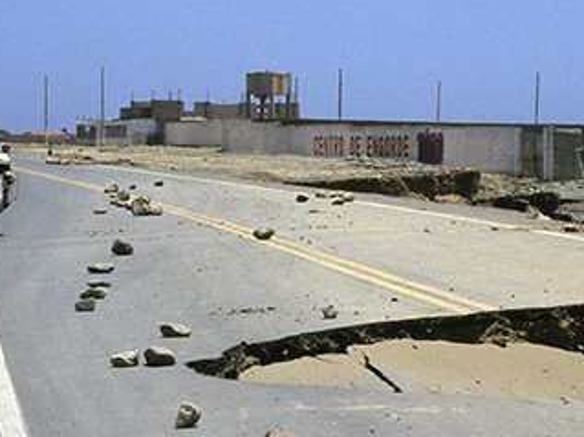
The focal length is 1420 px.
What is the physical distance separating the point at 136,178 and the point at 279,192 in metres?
7.66

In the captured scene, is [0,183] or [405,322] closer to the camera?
[405,322]

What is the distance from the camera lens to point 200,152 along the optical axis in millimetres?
73748

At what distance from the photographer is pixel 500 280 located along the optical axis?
48.8 feet

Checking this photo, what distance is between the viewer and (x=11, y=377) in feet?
31.5

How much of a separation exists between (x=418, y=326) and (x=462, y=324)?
0.44m

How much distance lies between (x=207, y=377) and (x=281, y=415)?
143 cm

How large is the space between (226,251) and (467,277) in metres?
4.10

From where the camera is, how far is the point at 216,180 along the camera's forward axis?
37188 millimetres

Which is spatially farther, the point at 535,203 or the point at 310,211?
the point at 535,203

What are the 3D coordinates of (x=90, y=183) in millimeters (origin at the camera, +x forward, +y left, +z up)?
(34494, 4815, 841)

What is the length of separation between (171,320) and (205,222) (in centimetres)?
1030

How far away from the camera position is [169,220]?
919 inches

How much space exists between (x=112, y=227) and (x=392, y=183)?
1667 cm

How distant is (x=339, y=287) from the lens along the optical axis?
1440 centimetres

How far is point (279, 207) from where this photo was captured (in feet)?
86.1

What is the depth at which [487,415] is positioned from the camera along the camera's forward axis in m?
8.94

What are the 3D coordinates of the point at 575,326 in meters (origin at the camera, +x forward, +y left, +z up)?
(12.86, -2.58, -0.98)

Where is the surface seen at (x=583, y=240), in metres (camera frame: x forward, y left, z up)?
(19.36, -3.99, -0.31)

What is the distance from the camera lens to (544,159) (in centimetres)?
5123

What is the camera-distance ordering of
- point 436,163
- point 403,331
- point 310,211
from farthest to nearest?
point 436,163 > point 310,211 > point 403,331

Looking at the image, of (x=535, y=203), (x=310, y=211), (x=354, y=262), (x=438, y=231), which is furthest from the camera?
(x=535, y=203)

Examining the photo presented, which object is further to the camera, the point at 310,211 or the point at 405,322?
the point at 310,211
